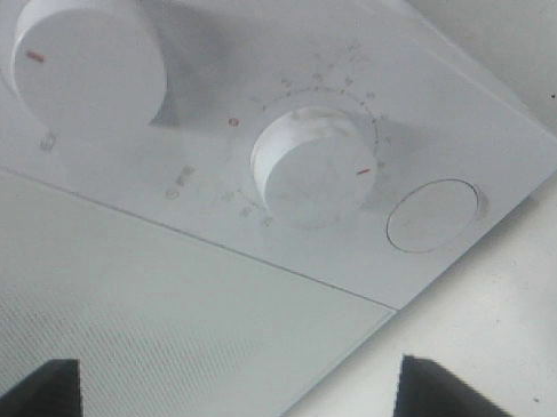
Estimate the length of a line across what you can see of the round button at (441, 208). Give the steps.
True span ≈ 3.5 cm
Opposite edges: (394, 245), (471, 186)
Span in pixels = sqrt((471 - 394)^2 + (245 - 186)^2) = 97 px
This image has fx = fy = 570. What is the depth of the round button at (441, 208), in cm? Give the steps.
Depth = focal length * true span / span in pixels = 570 * 3.5 / 97 = 20.6 cm
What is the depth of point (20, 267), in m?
0.20
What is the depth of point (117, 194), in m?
0.18
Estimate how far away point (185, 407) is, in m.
0.28
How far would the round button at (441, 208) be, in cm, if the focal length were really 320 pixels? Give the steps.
Depth = focal length * true span / span in pixels = 320 * 3.5 / 97 = 11.5 cm
